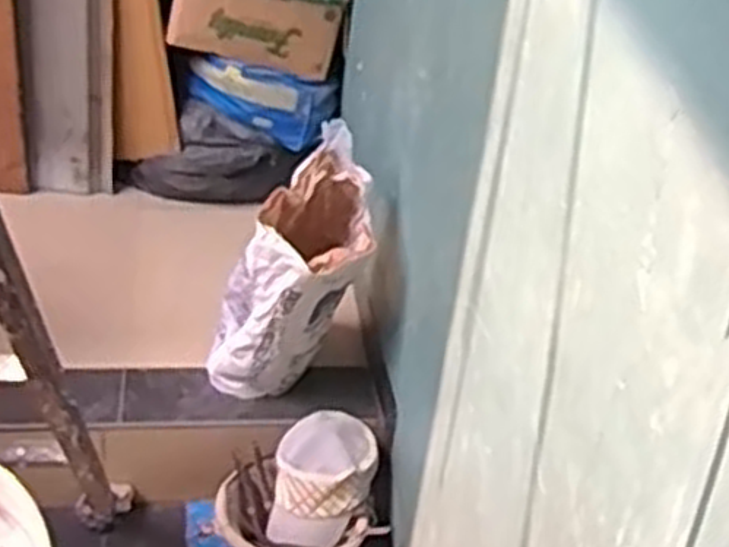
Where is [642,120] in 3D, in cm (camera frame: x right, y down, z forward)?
(22.1, -12.1, 83.4)

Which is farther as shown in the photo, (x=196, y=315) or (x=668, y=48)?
(x=196, y=315)

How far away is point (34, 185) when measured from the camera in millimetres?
2554

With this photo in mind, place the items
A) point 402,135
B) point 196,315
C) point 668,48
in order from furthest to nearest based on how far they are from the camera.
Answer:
point 196,315, point 402,135, point 668,48

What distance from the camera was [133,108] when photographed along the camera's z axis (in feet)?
8.263

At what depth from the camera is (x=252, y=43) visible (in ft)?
8.014

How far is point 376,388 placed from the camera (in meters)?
2.030

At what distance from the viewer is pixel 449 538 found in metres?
1.457

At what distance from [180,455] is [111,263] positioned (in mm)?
799

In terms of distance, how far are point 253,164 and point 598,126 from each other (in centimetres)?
169.7

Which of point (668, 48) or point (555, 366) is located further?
point (555, 366)

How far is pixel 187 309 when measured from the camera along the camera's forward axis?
2597mm

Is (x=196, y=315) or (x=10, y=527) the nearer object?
(x=10, y=527)

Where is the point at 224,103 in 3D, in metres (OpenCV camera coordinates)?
(-0.332, -0.402, 2.489)

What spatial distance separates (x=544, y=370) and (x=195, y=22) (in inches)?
63.52

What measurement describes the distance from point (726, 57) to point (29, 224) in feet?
7.073

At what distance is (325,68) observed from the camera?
8.062 feet

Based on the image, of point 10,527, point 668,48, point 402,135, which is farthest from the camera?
point 402,135

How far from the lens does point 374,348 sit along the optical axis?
2035 mm

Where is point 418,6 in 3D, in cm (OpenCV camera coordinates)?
(8.8, -43.1, 170.4)

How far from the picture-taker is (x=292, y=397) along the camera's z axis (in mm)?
2017

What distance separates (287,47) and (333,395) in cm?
87.5

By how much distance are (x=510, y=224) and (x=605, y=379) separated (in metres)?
0.331
